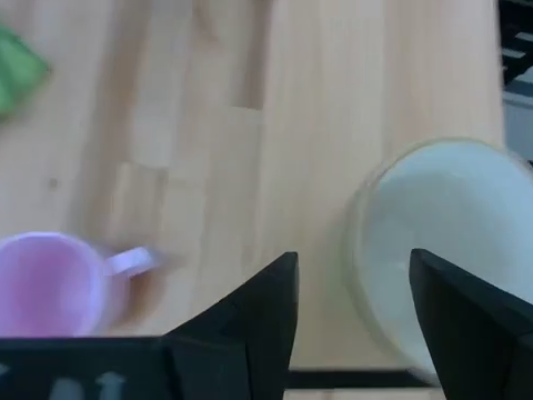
What does the arm have to do, in the gripper's frame, to bring its fingertips to the green cloth near (x=3, y=71)? In cm, please.
30.1 to the left; 5.8 up; 25.1 forward
Fingertips to the mug near (x=48, y=290): how far? In cm, please. Just the number.
33.4
